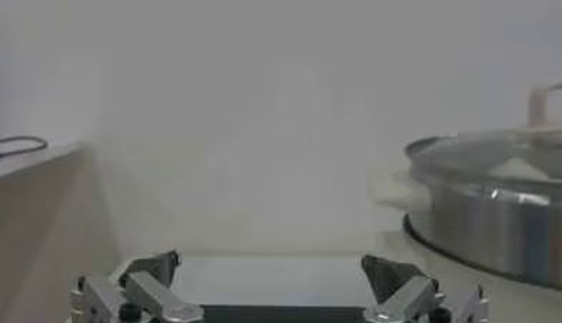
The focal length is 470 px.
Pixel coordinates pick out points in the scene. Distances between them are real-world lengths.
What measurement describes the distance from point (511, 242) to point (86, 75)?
0.690 metres

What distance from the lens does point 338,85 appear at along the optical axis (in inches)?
29.21

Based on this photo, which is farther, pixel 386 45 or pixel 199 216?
pixel 199 216

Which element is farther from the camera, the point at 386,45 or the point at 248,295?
the point at 386,45

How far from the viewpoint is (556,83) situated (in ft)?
2.324

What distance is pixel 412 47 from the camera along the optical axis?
28.37 inches

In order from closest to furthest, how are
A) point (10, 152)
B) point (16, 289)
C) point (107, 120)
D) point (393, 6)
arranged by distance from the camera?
point (10, 152), point (393, 6), point (107, 120), point (16, 289)

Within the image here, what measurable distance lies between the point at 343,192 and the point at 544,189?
1.490 ft

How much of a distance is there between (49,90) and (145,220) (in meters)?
0.280

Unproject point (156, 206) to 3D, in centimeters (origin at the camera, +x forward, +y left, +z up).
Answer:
(80.1, 21.5, -7.7)

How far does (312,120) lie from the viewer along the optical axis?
75.5cm

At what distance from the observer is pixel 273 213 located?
786 millimetres

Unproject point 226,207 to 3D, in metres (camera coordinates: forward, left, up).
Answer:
(0.792, 0.093, -0.077)

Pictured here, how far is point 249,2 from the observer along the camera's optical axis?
0.735 m

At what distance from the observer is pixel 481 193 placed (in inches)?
13.80

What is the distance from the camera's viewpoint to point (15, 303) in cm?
85.6

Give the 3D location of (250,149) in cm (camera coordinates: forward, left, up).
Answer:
(77.2, 5.1, 2.0)

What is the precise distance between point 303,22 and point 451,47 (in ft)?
0.738

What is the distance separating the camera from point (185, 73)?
0.762 metres

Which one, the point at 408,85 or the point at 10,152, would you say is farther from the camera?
the point at 408,85

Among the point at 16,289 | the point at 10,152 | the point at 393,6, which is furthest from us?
the point at 16,289

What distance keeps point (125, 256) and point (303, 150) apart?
14.48 inches

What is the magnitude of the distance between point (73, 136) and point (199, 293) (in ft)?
1.174
